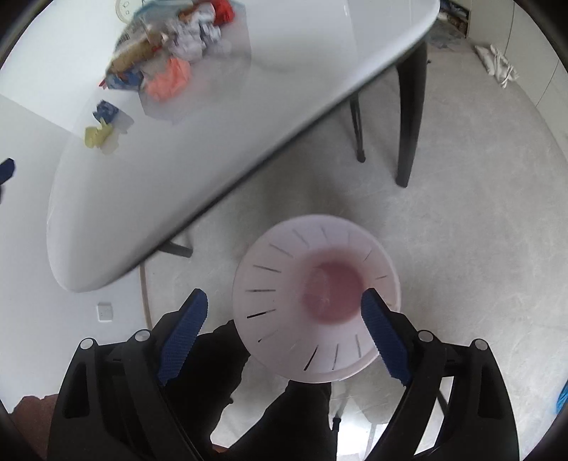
| the pale pink slotted bin near <277, 284>-to-grey floor near <462, 231> depth gap | 214 mm |
| greater camera distance (the spot at <160, 164>, the spot at <142, 120>) | the spot at <142, 120> |
| the spot at <241, 274> depth | 343 mm |
| distance from camera to the spot at <293, 241> | 392 mm |
